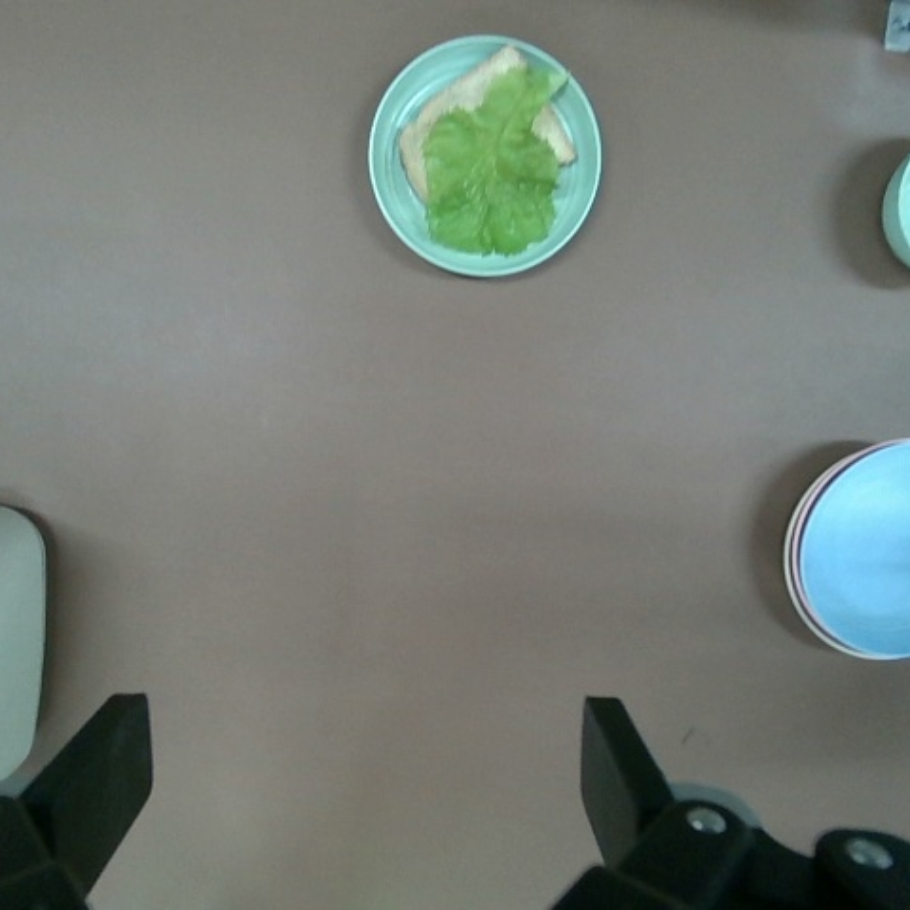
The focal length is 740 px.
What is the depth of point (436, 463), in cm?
66.9
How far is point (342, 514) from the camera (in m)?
0.670
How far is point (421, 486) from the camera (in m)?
0.670
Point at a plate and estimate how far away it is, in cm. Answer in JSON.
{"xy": [905, 541], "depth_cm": 68.0}
